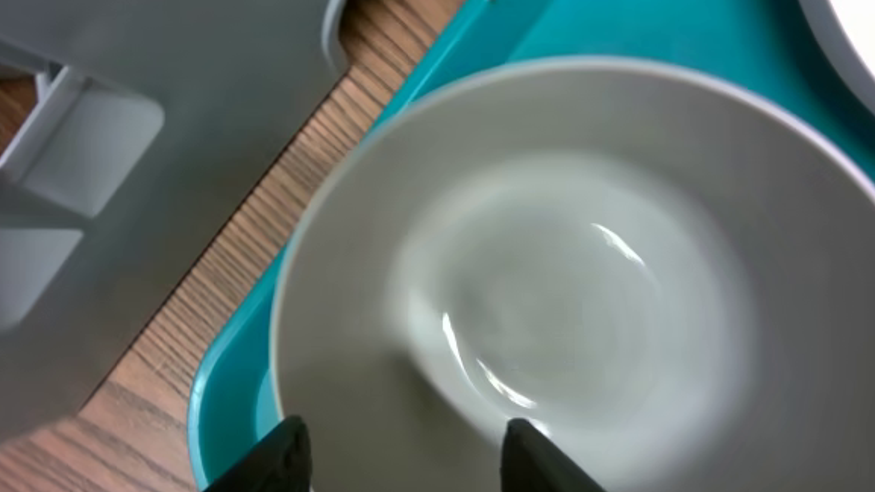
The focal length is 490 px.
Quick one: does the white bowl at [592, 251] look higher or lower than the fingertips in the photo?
Higher.
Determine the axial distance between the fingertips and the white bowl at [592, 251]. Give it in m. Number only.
0.048
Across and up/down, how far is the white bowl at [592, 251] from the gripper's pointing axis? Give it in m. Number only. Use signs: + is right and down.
[0.049, -0.020]
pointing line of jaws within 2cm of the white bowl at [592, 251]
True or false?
False.
